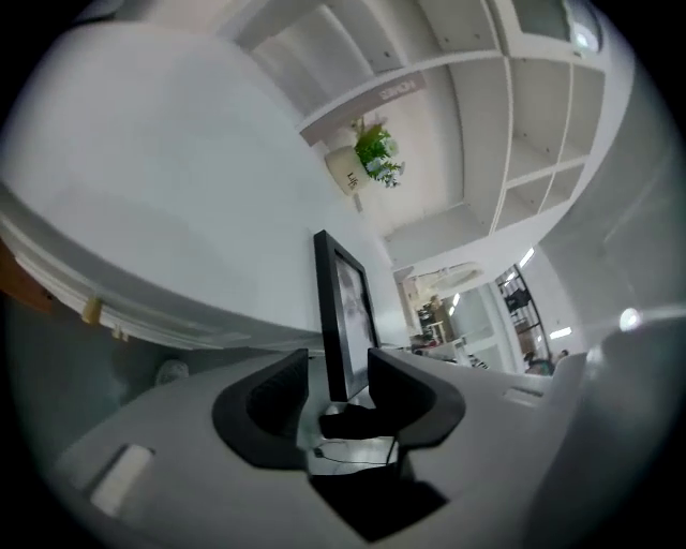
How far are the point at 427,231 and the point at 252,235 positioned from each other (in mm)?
883

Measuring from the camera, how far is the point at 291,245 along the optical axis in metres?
0.137

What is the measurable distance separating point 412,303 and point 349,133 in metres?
1.424

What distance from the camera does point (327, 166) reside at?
0.357m

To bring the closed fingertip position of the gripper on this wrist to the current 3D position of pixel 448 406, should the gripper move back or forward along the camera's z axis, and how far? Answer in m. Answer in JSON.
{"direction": "back", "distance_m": 0.074}

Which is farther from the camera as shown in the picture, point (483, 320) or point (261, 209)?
point (483, 320)

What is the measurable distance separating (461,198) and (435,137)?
40.4cm

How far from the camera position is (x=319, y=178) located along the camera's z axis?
275 millimetres

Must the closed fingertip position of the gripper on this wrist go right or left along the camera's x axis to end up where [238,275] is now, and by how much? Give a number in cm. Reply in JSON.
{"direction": "left", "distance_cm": 6.7}

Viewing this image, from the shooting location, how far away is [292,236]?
142 mm

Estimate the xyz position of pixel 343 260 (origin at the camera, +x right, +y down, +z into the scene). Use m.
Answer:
(0.001, -0.014, 0.177)

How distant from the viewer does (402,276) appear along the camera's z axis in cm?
129.3

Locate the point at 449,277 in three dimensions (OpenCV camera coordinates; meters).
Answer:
(1.207, 0.049, 1.624)

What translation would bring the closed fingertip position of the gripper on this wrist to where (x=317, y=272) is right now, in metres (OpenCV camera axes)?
(-0.032, -0.053, 0.045)

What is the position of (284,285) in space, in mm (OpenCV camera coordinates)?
(-42, 9, 113)

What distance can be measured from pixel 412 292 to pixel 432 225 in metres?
0.819

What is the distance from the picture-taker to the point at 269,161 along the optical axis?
14.5 cm

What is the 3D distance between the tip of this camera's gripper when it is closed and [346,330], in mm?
23

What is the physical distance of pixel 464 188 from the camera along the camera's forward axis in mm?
657

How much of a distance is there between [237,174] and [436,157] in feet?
2.519

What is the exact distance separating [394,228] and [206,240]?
0.929 m

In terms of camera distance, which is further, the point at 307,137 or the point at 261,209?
the point at 307,137

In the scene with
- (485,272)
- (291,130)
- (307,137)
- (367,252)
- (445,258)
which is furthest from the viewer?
(485,272)

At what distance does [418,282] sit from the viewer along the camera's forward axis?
1.461 m

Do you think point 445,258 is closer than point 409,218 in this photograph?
No

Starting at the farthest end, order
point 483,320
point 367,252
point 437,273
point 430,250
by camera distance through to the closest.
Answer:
point 483,320
point 437,273
point 430,250
point 367,252

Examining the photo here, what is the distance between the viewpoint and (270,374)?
0.061 m
